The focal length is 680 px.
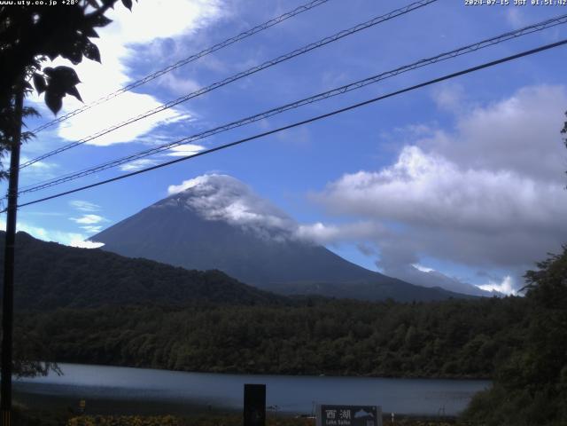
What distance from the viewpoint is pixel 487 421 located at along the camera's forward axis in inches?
818

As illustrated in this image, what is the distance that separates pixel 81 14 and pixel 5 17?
21.8 inches

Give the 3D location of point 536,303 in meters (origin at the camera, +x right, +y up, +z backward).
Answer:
(7.34, -2.64, -19.70)

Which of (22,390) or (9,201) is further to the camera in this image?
(22,390)

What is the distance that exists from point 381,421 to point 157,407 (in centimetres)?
3025

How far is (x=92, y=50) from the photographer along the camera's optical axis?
4.05 m

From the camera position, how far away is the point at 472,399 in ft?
82.2

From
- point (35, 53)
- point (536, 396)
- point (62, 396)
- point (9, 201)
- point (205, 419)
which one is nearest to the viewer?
point (35, 53)

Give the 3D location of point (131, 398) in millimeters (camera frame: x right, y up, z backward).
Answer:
(-10506, -12772, -46938)

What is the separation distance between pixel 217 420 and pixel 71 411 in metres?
5.06

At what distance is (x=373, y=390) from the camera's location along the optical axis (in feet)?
221

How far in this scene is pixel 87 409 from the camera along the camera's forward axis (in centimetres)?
3156

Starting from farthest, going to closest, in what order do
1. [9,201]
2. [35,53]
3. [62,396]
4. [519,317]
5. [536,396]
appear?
[519,317] > [62,396] > [536,396] > [9,201] > [35,53]

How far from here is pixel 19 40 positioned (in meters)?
3.60

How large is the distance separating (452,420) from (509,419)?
6802 mm

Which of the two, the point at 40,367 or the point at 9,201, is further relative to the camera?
the point at 40,367

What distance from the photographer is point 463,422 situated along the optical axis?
2214cm

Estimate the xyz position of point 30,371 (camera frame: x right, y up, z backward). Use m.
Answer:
(-8.11, -5.07, -21.77)

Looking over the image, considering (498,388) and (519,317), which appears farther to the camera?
(519,317)

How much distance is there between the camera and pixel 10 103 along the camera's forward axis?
15.7 ft

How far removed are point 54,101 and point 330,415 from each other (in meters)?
8.18

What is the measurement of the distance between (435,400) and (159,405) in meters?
23.1

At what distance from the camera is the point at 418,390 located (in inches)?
2714
